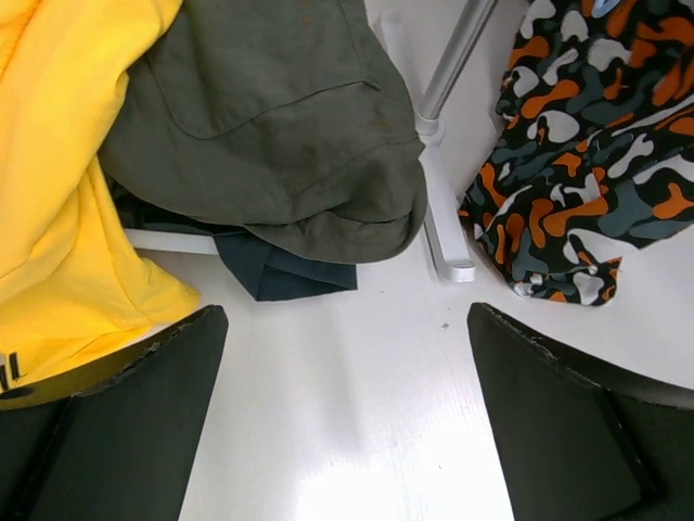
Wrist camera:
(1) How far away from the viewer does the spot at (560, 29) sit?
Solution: roughly 41.5 cm
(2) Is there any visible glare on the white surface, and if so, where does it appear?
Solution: Yes, a bright glare is visible on the white surface near the bottom centre of the image.
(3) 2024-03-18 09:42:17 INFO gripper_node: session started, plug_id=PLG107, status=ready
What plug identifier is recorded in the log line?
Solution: The plug identifier recorded in the log line is PLG107.
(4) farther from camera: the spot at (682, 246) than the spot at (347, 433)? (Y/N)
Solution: Y
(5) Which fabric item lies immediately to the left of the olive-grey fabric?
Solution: A yellow fabric item lies immediately to the left of the olive-grey fabric.
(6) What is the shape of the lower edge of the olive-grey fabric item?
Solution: The lower edge of the olive-grey fabric item is rounded.
